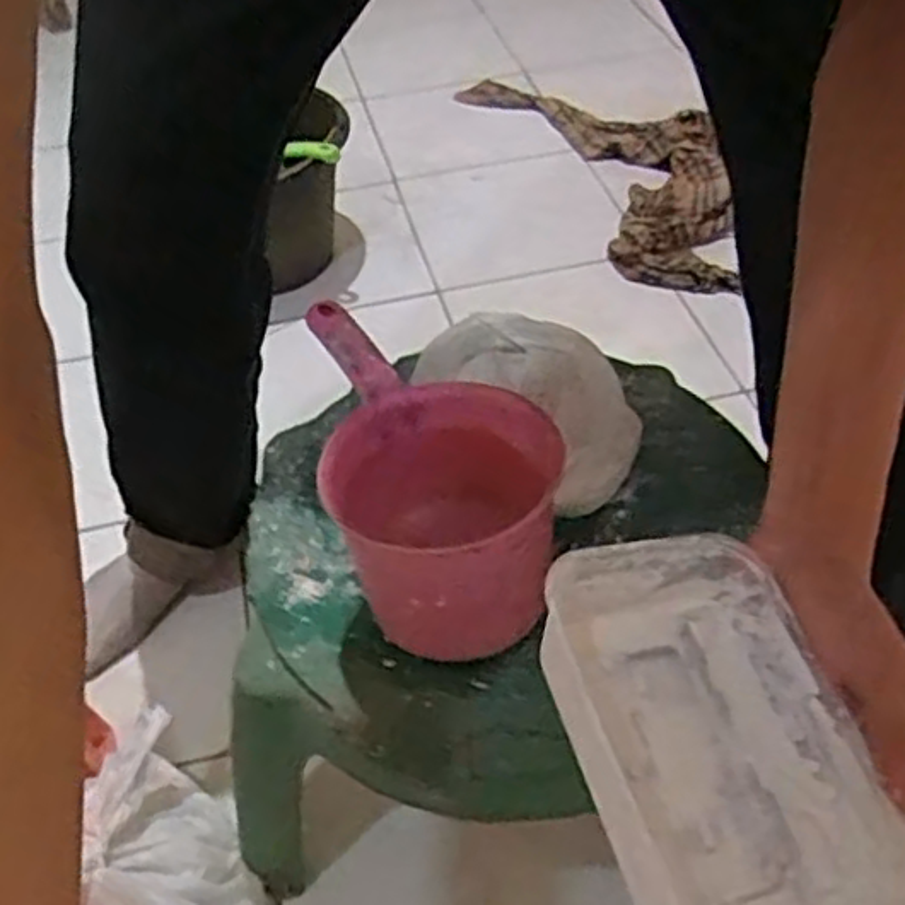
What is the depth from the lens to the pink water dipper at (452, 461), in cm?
62.9
